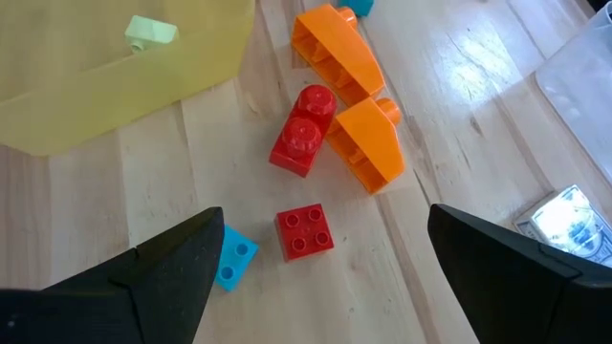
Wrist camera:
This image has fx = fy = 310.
For the red two-stud brick at [301, 131] versus the flat red four-stud brick at [305, 230] in the camera frame, the vertical direction is up.
Which way the flat red four-stud brick at [305, 230] moves to reach the yellow tray at [114, 91], left or right in the image: left.
Horizontal centring requires the pale green brick at [149, 31] to move toward the right.
In image terms, the vertical direction the yellow tray at [114, 91] must move to reach the flat red four-stud brick at [305, 230] is down.
compared to the red two-stud brick at [301, 131], the pale green brick at [149, 31] is more to the left in this shot.
The side of the image the light blue brick at [232, 258] must move toward to reach the yellow tray at [114, 91] is the left.
Looking at the image, the light blue brick at [232, 258] is positioned relative to the pale green brick at [149, 31] in this vertical direction: down.
